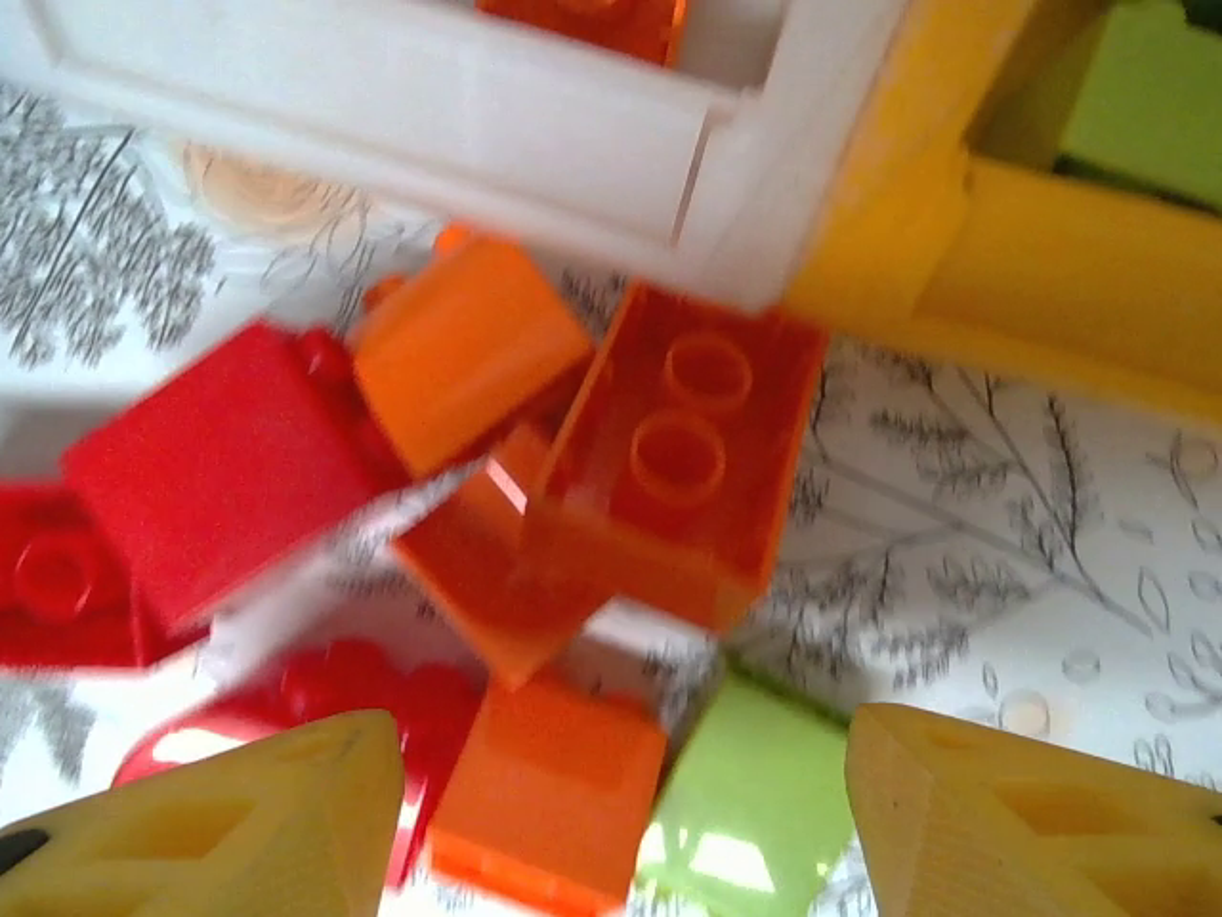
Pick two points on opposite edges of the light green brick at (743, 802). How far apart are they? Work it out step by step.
Actual size ≈ 3.1 cm
Endpoints: (672, 770), (844, 849)
Apparent size = √((844 - 672)² + (849 - 770)²) = 189 px
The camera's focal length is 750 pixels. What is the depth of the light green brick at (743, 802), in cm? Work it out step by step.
Depth = focal length · actual size / apparent size = 750 · 3.1 / 189 = 12.3 cm
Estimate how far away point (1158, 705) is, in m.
0.133
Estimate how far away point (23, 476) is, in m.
0.142
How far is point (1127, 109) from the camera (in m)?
0.094
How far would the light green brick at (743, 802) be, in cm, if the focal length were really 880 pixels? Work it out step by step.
Depth = focal length · actual size / apparent size = 880 · 3.1 / 189 = 14.4 cm
